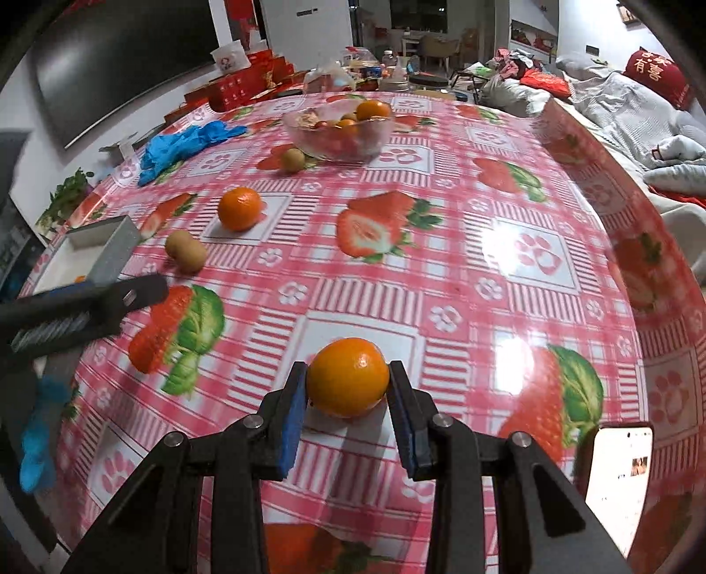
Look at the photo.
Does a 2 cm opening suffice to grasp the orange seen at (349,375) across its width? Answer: Nope.
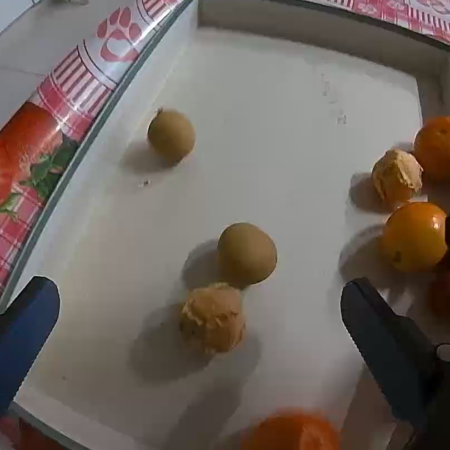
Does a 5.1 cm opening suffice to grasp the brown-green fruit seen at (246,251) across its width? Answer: Yep.
